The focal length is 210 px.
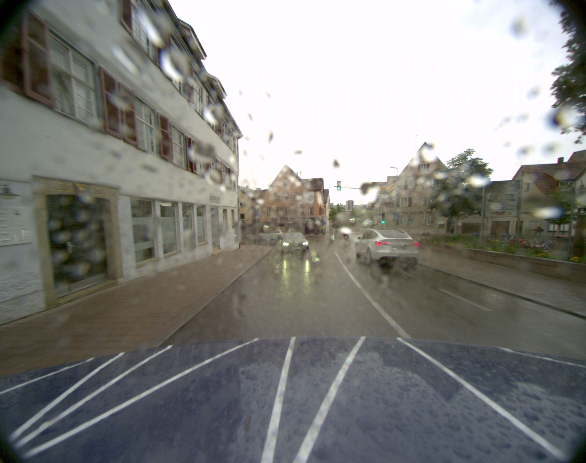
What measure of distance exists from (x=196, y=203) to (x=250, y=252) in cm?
658

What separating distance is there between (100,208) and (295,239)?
34.7 ft

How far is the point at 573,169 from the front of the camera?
31957 mm

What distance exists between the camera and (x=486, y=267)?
8.51 meters

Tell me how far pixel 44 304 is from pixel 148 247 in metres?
3.27

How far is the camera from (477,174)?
15.2m

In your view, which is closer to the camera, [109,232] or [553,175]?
[109,232]

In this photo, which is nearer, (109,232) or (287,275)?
(109,232)

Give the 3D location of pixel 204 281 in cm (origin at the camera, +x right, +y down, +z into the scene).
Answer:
(-287, 152, 660)

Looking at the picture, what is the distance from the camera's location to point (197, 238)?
1037 centimetres

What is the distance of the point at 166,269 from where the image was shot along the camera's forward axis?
7.68m

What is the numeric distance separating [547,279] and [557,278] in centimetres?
27

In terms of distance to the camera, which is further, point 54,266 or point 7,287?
point 54,266

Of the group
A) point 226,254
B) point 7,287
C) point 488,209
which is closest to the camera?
point 7,287

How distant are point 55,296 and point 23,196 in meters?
2.06

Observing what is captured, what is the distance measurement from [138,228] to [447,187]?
2086cm

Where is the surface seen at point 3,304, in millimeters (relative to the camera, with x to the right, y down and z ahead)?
(-4655, 1130, 3290)

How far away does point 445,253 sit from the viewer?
12305 mm

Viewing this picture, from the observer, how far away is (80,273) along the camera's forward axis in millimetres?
4777

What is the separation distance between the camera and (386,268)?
7367mm

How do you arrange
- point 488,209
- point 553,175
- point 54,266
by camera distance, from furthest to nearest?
point 553,175
point 488,209
point 54,266

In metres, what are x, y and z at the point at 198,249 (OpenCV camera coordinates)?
(-4.81, 0.79, 10.31)

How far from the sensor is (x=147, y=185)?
6.61 meters
